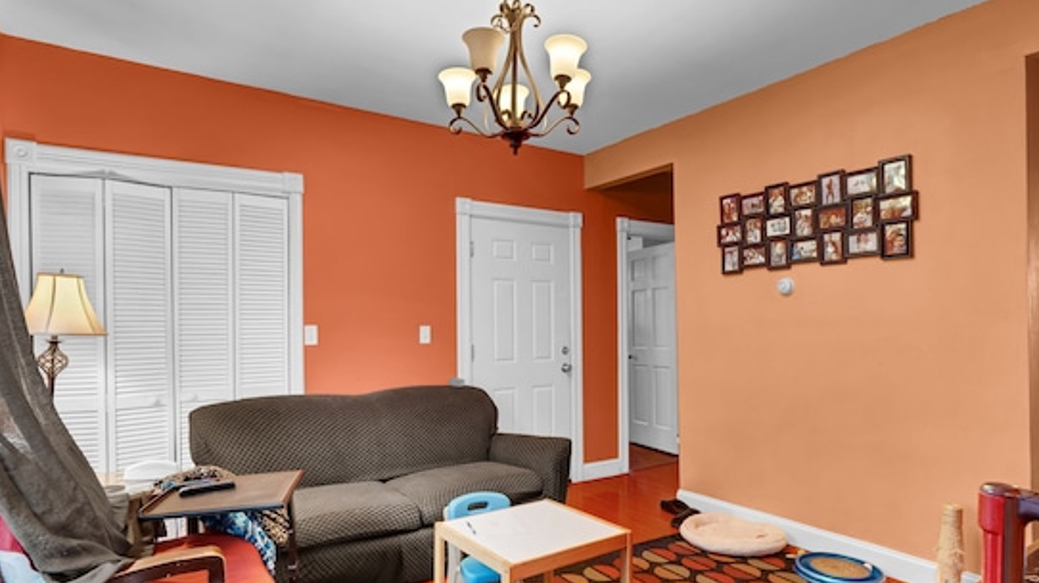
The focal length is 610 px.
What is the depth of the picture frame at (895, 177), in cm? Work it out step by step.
Edge pixels: (895, 156), (895, 195)
True size parallel to the image plane ≈ 18.6 cm
Size in pixels = 195 - 156 = 39 px
Depth = focal length * true size / size in pixels = 610 * 18.6 / 39 = 290.9 cm
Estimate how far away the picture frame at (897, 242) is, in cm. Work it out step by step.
Edge pixels: (897, 221), (897, 258)
True size parallel to the image plane ≈ 17.6 cm
Size in pixels = 258 - 221 = 37 px
Depth = focal length * true size / size in pixels = 610 * 17.6 / 37 = 290.2 cm
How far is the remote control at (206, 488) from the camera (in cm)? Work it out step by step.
Edge pixels: (178, 491), (234, 481)
True size parallel to the image plane ≈ 20.8 cm
Size in pixels = sqrt((234 - 178)^2 + (491 - 481)^2) = 57 px
Depth = focal length * true size / size in pixels = 610 * 20.8 / 57 = 222.6 cm
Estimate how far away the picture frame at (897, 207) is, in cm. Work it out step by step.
Edge pixels: (877, 207), (917, 207)
True size parallel to the image plane ≈ 19.0 cm
Size in pixels = 917 - 877 = 40 px
Depth = focal length * true size / size in pixels = 610 * 19.0 / 40 = 289.8 cm
